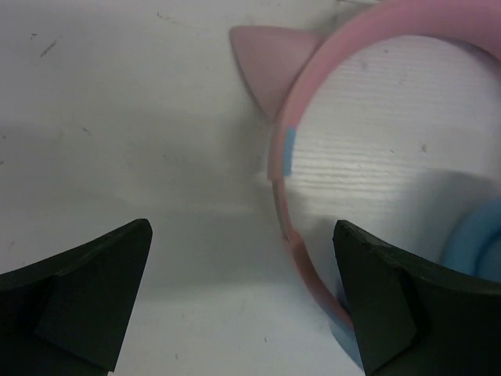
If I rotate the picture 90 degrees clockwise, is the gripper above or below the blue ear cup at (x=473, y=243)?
above
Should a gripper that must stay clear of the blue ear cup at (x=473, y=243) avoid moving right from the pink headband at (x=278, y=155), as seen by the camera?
yes
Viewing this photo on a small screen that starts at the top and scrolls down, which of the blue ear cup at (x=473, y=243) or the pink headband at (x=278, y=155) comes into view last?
the blue ear cup
